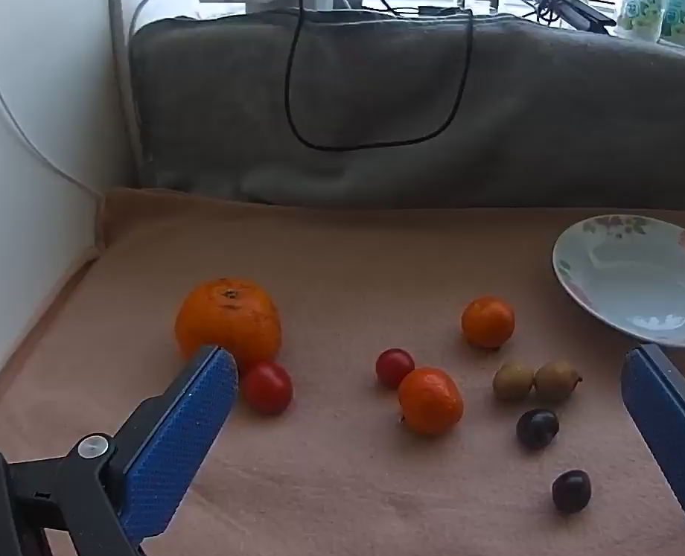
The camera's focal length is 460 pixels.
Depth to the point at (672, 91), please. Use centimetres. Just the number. 32.3
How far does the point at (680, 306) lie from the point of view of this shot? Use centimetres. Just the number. 30.4
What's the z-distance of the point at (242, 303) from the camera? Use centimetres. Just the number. 29.4
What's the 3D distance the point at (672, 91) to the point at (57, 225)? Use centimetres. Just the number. 59.4
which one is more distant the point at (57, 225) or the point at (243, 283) point at (57, 225)
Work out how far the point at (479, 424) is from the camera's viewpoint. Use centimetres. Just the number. 26.0
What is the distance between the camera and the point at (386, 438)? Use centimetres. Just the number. 26.0
